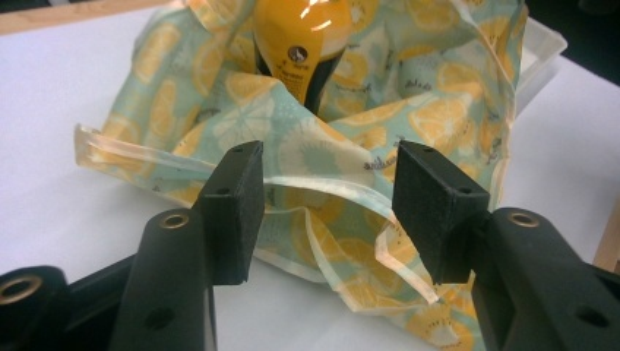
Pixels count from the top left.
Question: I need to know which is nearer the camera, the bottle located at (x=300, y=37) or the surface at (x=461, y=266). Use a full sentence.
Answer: Out of the bottle located at (x=300, y=37) and the surface at (x=461, y=266), closest to the camera is the surface at (x=461, y=266).

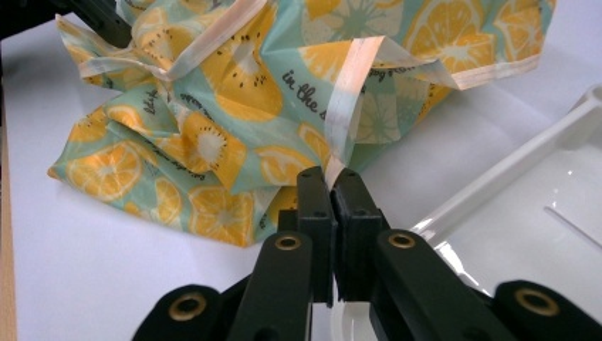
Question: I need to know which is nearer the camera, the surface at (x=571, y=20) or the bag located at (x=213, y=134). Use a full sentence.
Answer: Out of the surface at (x=571, y=20) and the bag located at (x=213, y=134), closest to the camera is the bag located at (x=213, y=134).

